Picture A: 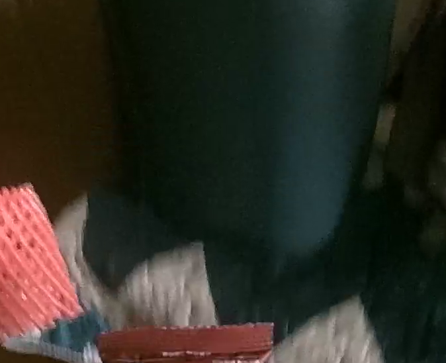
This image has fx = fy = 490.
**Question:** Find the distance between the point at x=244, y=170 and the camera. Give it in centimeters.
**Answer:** 37.4 centimeters

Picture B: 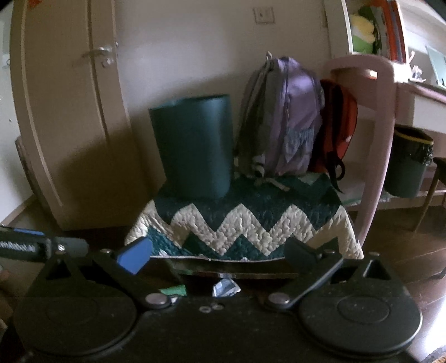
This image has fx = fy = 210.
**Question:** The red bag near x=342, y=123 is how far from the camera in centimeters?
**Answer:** 56.4 centimeters

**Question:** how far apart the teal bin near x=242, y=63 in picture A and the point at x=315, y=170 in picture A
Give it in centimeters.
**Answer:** 9.9 centimeters

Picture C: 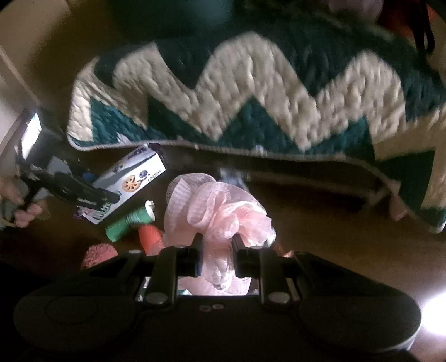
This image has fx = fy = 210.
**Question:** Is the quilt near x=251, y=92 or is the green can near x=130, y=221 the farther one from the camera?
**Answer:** The green can

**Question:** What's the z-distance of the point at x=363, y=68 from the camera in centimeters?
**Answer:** 14.1 centimeters

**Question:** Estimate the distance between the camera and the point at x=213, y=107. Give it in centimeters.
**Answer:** 24.2 centimeters

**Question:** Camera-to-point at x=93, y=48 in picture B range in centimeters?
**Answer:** 66.0 centimeters

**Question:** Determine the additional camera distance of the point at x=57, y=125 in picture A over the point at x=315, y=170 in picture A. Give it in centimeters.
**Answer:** 56.7 centimeters

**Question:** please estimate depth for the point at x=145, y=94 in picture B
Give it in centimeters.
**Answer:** 88.9 centimeters

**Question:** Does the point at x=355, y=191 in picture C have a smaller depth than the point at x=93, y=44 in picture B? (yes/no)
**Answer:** Yes

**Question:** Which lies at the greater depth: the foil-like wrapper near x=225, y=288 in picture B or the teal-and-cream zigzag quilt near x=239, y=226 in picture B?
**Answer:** The foil-like wrapper

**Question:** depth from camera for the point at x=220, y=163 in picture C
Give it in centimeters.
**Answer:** 43.9 centimeters

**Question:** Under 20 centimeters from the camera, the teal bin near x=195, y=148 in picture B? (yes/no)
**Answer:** No

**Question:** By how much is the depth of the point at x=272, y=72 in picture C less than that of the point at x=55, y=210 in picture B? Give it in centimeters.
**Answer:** 87.1 centimeters

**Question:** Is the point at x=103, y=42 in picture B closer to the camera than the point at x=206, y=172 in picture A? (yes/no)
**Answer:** No

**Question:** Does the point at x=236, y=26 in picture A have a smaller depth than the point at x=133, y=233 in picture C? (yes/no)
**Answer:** Yes

